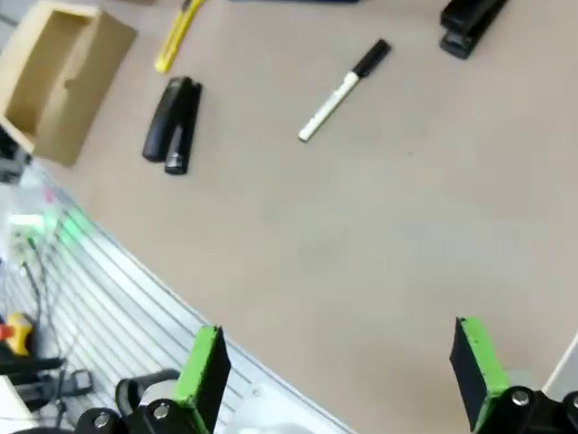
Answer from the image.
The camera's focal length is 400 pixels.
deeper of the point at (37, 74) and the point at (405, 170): The point at (37, 74)
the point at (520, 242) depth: 32 centimeters
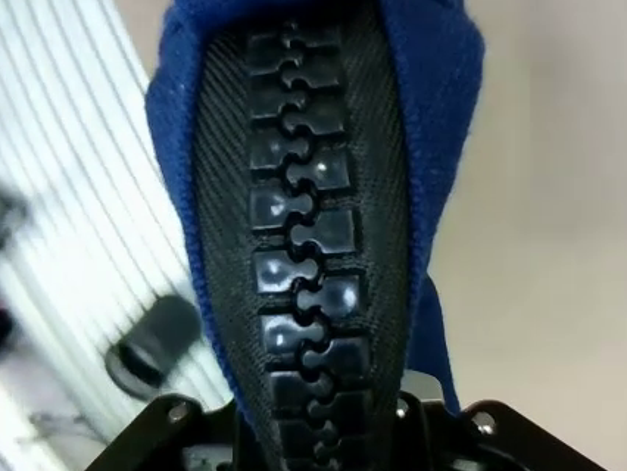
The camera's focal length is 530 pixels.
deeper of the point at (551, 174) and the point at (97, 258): The point at (97, 258)
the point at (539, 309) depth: 33 centimeters
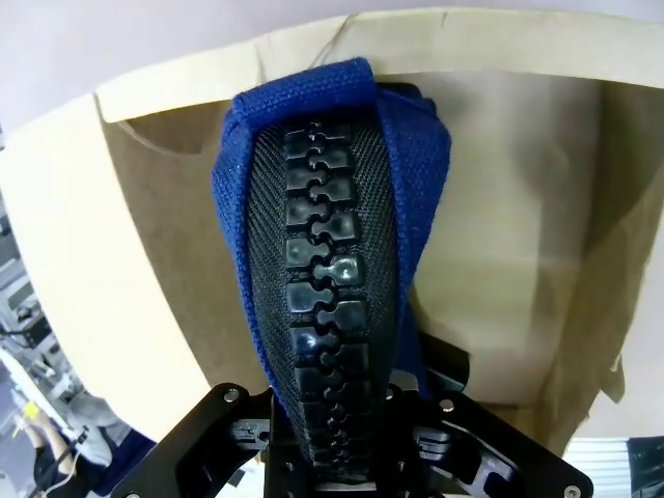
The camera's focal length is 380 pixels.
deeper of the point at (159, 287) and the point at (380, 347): The point at (159, 287)
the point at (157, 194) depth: 15 centimeters
